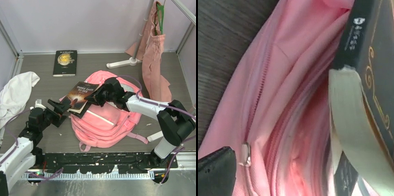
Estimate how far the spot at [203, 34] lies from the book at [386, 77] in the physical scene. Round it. 11 cm.
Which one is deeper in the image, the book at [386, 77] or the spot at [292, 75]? The spot at [292, 75].
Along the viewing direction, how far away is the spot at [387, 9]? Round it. 14 cm.
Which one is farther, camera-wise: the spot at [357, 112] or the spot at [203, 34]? The spot at [203, 34].
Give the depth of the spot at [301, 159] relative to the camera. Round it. 20 cm.
